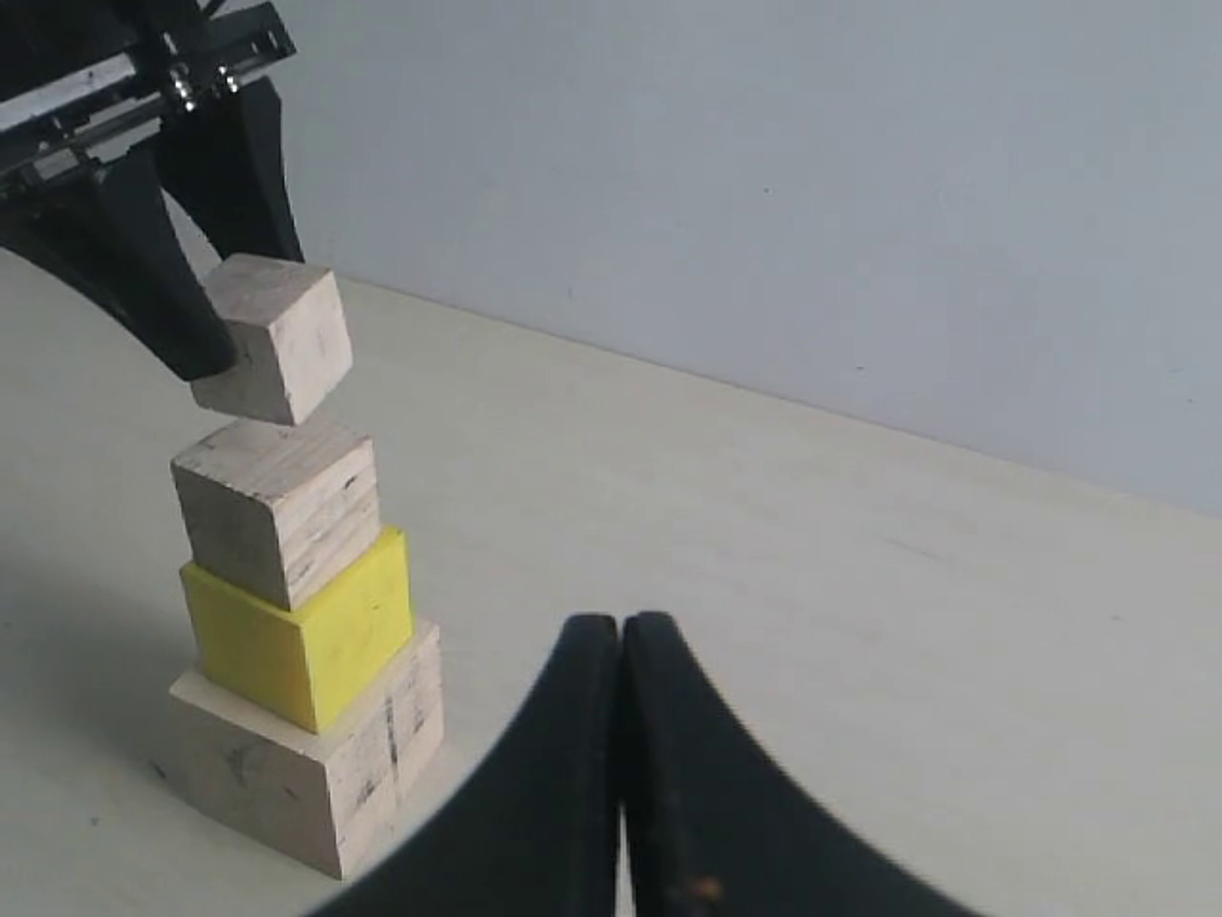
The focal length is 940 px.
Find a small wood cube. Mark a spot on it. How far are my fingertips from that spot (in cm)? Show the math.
Where the fingertips would meet: pixel (620, 683), depth ≈ 12.0 cm
Small wood cube: pixel (277, 342), depth ≈ 28.8 cm
Forward = object depth − fingertip depth = 28.8 − 12.0 = 16.8 cm
Right of the fingertips ≈ -10.2 cm
Down from the fingertips ≈ -5.7 cm
Straight-line distance = √(forward² + right² + down²) = √(16.8² + (-10.2)² + (-5.7)²) = 20.5 cm
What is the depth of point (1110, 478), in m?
0.679
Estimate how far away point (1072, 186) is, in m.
0.593
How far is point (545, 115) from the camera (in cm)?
71.9
